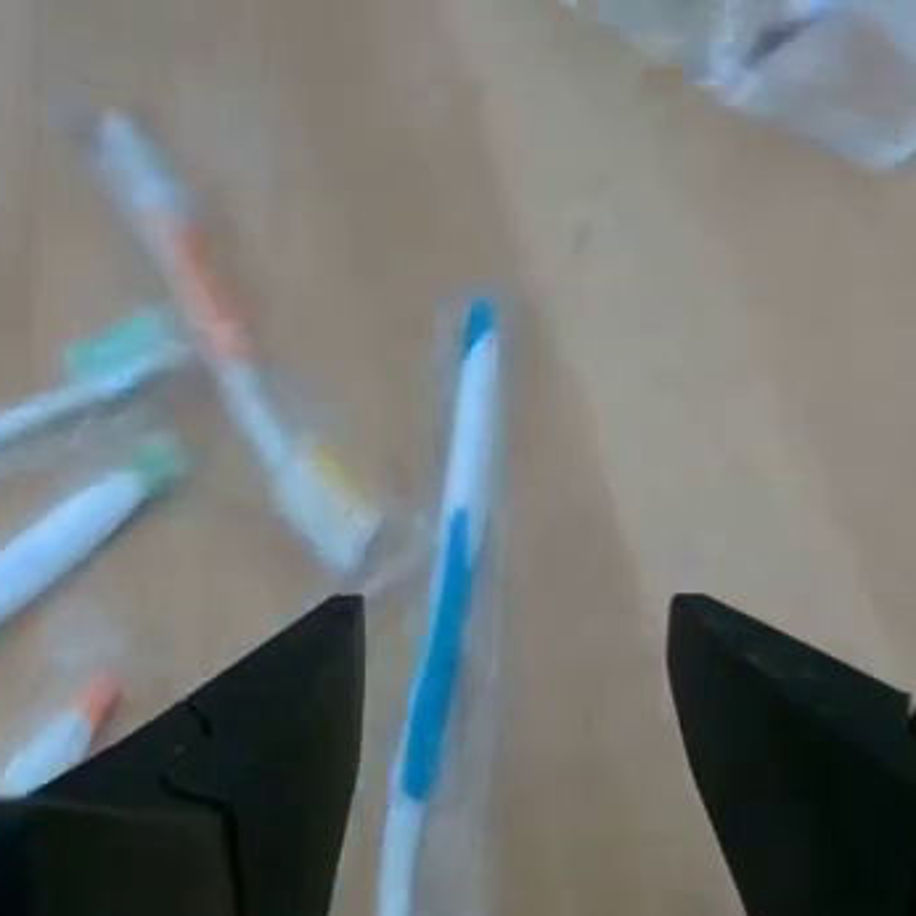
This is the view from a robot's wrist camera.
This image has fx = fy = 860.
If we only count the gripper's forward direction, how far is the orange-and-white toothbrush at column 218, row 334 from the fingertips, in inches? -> 5.3 in
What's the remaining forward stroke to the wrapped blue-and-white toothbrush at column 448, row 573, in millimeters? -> 80 mm
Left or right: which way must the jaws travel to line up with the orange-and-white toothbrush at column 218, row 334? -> left
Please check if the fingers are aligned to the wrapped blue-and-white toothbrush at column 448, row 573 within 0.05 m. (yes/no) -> yes
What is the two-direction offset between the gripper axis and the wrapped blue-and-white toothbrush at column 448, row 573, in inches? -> left by 0.3 in, then down by 1.3 in
